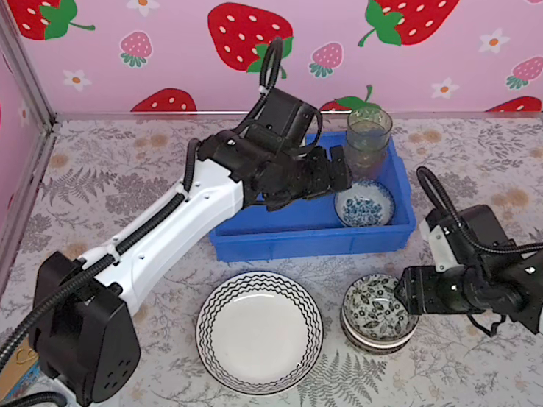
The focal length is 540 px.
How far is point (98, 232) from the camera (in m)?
1.048
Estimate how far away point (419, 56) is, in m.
1.163
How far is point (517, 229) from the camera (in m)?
1.050
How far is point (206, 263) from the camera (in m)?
1.004
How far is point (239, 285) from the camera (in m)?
0.928
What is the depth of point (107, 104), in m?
1.254
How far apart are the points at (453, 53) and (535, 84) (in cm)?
21.9
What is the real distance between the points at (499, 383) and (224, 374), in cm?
44.0
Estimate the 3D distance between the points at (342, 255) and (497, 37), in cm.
56.8
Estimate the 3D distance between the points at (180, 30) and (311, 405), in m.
0.752
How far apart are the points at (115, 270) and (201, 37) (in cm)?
73.2
